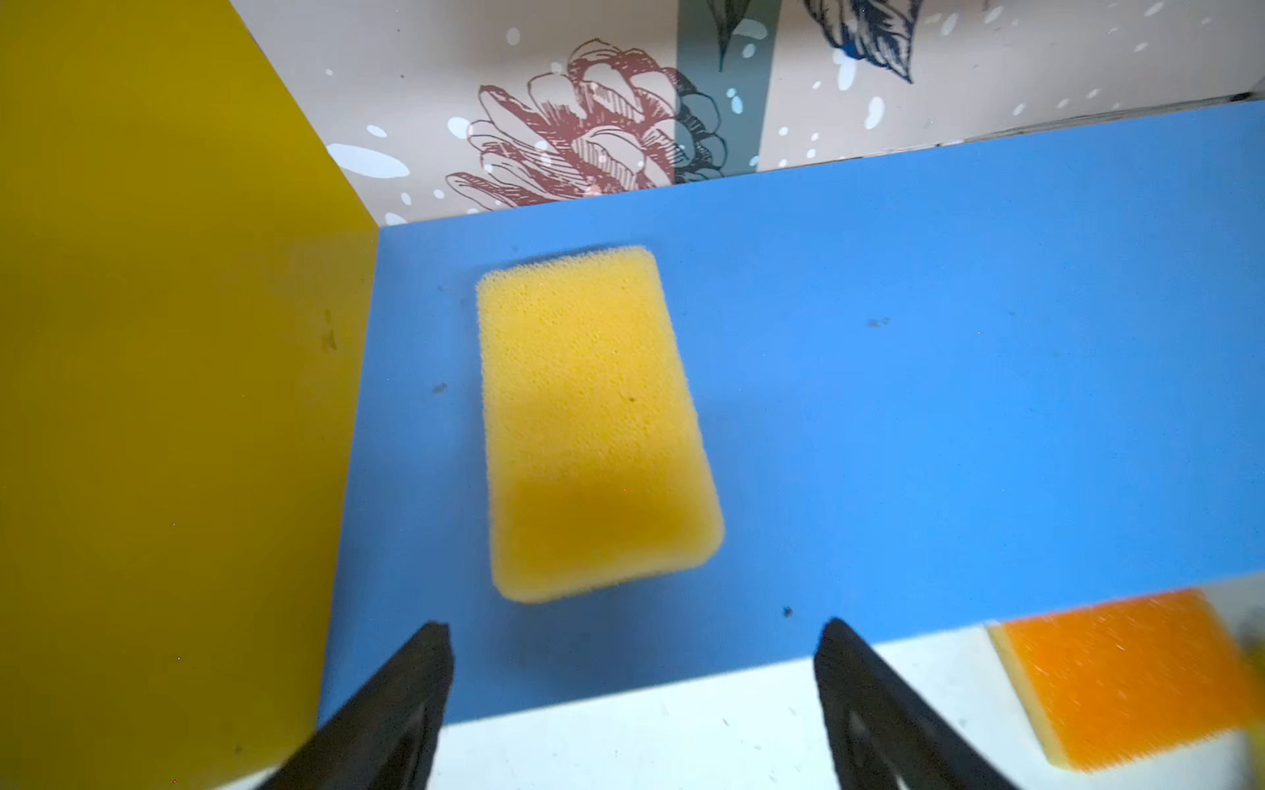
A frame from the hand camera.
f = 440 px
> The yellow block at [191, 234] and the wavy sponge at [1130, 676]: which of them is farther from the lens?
the wavy sponge
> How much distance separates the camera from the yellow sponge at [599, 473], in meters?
0.142 meters
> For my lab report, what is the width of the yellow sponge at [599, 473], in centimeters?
7.0 centimeters
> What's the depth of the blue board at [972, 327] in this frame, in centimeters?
18.6 centimeters
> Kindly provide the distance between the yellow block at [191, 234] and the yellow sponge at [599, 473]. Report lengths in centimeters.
12.5 centimeters
